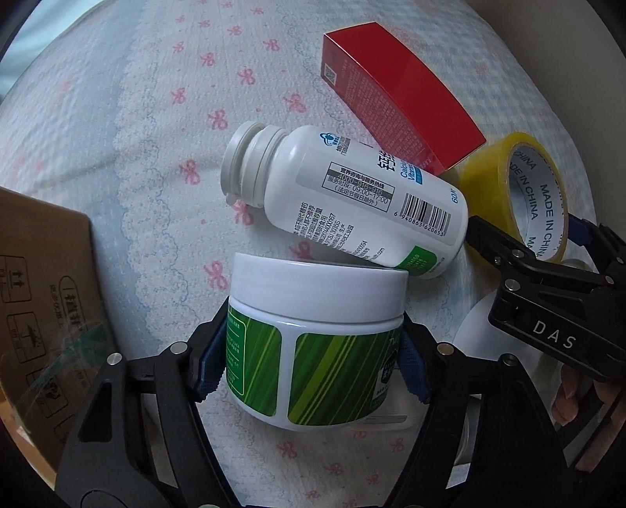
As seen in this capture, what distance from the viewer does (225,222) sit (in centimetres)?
11.8

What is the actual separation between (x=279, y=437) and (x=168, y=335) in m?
0.089

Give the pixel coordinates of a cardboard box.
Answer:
(43, 297)

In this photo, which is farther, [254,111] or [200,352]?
[254,111]

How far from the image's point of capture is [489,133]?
0.450 ft

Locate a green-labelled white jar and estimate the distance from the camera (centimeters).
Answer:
(313, 343), 5.8 centimeters

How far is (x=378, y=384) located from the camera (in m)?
0.065

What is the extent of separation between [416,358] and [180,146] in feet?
0.509

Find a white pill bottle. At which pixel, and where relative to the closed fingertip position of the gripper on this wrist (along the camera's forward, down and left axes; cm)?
(353, 203), offset (-4.9, -4.7, -1.4)

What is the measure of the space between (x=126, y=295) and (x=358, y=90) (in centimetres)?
17.9

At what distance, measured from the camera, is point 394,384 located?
0.347ft

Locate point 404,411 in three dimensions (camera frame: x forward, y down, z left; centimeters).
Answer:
(10.1, 9.6, -5.1)

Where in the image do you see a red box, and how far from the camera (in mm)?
[395, 93], 96 mm

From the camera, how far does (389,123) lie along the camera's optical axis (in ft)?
0.364

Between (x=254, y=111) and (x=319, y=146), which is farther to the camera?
(x=254, y=111)

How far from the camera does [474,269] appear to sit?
5.01 inches

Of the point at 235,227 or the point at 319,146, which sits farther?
the point at 235,227

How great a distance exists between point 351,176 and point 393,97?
56mm

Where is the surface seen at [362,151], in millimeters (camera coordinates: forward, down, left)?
(83, -32, -18)

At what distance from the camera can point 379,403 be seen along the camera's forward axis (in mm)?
69

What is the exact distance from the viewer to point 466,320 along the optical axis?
0.407ft
